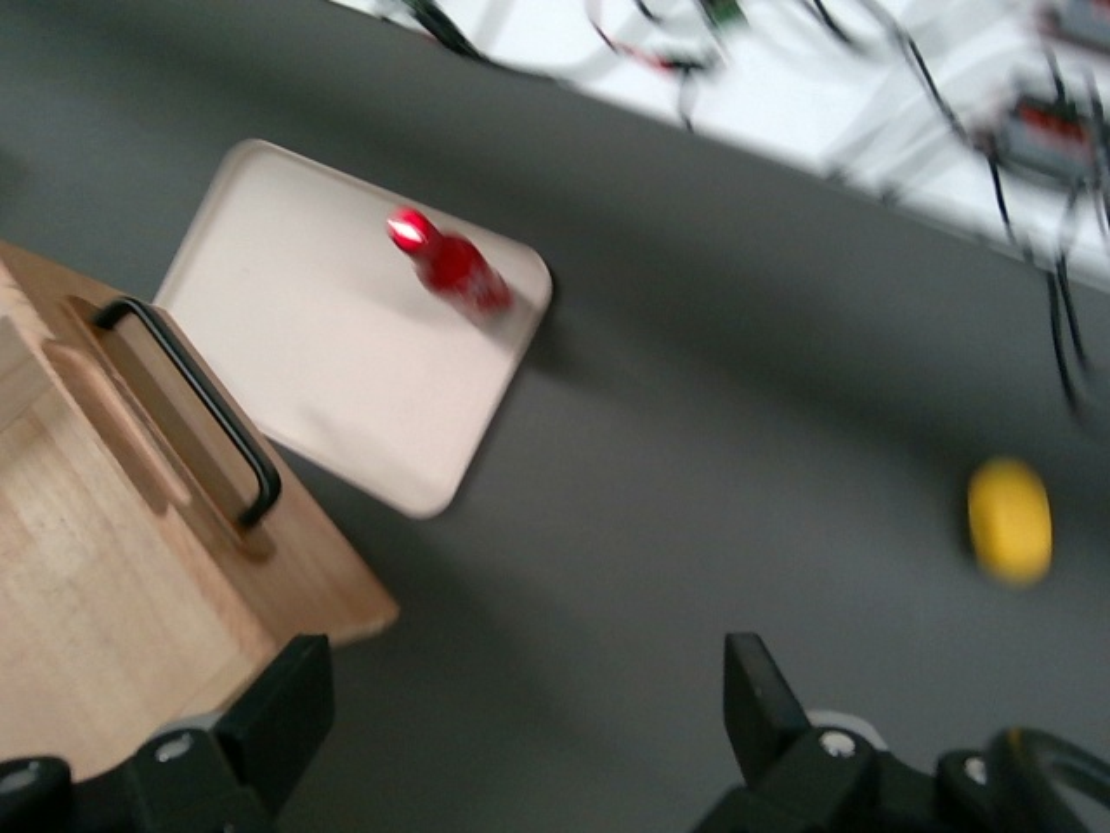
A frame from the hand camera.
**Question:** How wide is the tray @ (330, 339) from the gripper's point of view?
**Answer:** ~27.1 cm.

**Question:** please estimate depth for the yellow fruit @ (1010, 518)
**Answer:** ~50.6 cm.

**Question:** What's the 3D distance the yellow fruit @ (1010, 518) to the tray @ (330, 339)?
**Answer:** ~61.0 cm.

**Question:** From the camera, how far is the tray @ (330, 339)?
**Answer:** ~65.8 cm.

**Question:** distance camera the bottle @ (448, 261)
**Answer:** ~49.7 cm.

